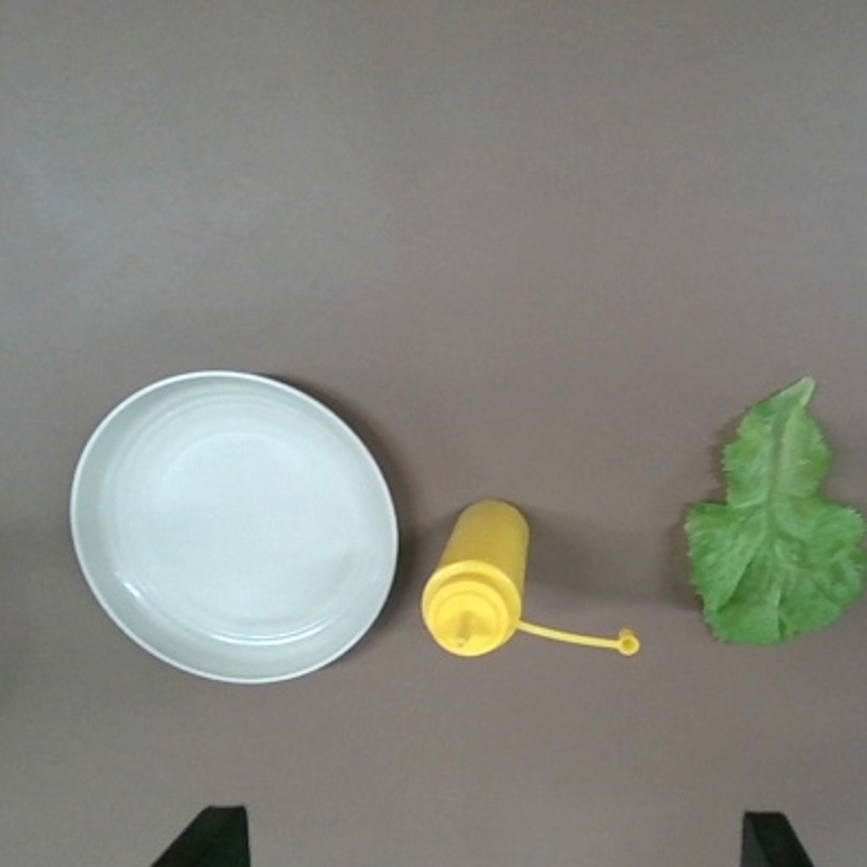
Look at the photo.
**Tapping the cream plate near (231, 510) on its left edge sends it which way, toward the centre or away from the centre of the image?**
toward the centre

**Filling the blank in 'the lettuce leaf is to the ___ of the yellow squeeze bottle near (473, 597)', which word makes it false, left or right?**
left

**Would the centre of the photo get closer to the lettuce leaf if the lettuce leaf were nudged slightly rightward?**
no

